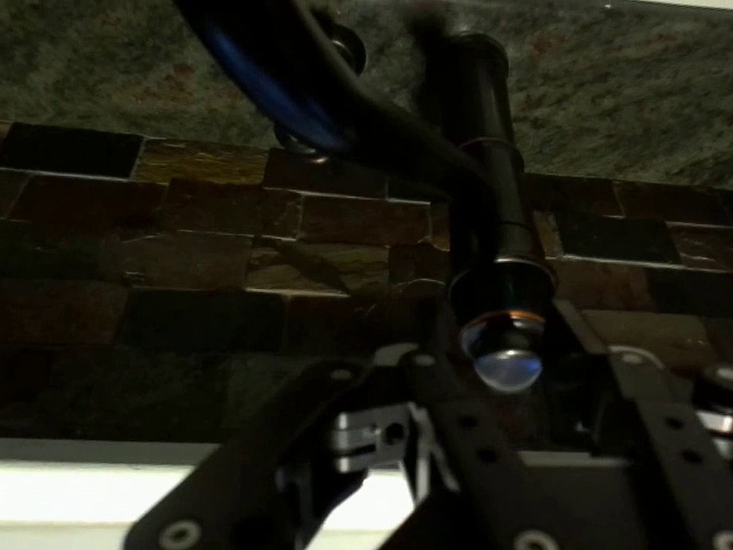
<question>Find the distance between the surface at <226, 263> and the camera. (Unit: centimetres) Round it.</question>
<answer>In this image, the depth of the surface at <226, 263> is roughly 39cm.</answer>
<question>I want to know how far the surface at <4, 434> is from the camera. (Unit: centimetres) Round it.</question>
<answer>The estimated depth of the surface at <4, 434> from the camera is 31cm.</answer>
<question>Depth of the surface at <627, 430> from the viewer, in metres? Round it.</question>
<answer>Measured from the camera, the surface at <627, 430> is 0.11m away.</answer>
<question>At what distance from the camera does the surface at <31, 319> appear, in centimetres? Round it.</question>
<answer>Seen from the camera, the surface at <31, 319> lies at a depth of 35cm.</answer>
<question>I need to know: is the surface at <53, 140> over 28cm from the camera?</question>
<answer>Yep</answer>
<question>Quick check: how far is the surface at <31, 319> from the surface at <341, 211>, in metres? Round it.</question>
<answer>Going straight from the surface at <31, 319> to the surface at <341, 211> covers 0.22m.</answer>
